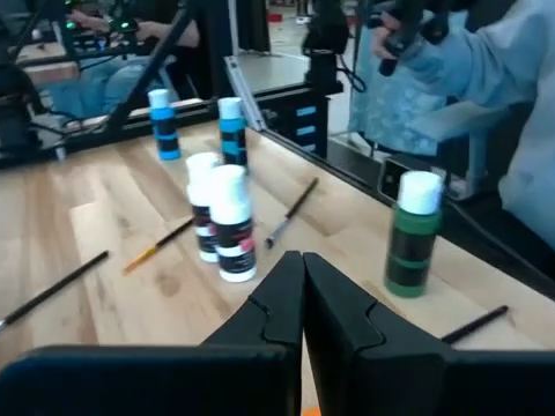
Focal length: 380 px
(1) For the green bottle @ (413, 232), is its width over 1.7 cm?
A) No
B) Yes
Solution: B
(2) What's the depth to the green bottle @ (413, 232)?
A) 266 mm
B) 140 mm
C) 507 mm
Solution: A
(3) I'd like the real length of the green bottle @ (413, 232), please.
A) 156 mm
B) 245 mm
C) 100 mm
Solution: C
